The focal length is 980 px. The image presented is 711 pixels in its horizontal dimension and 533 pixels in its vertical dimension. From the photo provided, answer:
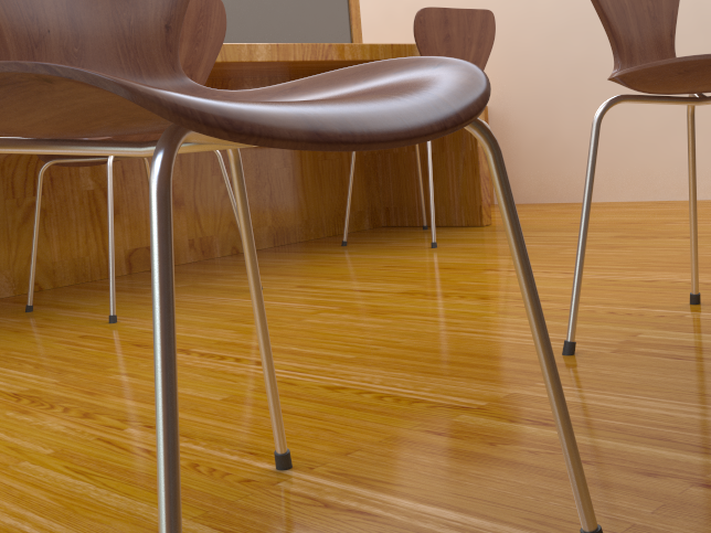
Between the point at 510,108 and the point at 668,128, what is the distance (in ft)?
2.22

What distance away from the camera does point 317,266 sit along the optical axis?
8.67 ft

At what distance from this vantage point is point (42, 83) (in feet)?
1.75

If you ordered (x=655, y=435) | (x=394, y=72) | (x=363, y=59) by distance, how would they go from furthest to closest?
(x=363, y=59), (x=655, y=435), (x=394, y=72)

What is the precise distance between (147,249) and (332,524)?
6.87 feet

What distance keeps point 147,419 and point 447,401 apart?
385 mm

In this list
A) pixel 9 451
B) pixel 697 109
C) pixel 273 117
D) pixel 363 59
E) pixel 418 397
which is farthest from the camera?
pixel 697 109

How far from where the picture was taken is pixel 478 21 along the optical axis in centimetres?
296

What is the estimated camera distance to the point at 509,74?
4048 millimetres

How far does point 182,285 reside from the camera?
98.2 inches

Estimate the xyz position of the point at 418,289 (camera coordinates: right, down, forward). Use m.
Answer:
(0.14, 0.05, 2.12)

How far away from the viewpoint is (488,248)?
272cm

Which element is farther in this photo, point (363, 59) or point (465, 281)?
point (363, 59)

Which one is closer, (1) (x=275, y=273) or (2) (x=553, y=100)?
(1) (x=275, y=273)

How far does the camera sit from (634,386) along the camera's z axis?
4.08 feet

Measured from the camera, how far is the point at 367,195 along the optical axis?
355 cm

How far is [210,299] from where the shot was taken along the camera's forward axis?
2216 mm

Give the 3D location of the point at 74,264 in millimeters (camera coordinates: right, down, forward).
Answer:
(-783, -6, 2683)

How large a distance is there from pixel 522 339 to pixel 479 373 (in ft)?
0.71

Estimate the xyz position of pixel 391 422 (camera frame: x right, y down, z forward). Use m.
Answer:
(0.04, 0.18, 1.17)

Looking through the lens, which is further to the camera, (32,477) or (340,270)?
(340,270)

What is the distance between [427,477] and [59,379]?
0.77 m

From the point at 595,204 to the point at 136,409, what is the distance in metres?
2.78
